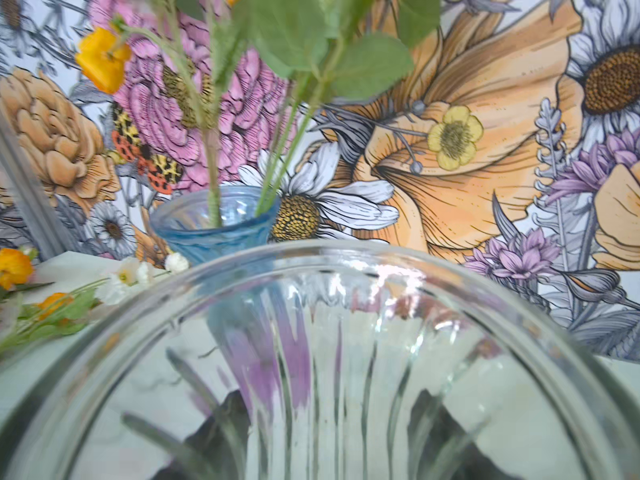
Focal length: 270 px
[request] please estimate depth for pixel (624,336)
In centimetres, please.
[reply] 33.9 centimeters
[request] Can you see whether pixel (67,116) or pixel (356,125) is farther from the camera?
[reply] Pixel (67,116)
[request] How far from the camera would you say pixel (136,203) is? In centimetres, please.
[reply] 56.0 centimeters
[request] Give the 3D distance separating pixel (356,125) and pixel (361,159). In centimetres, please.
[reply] 3.9 centimeters
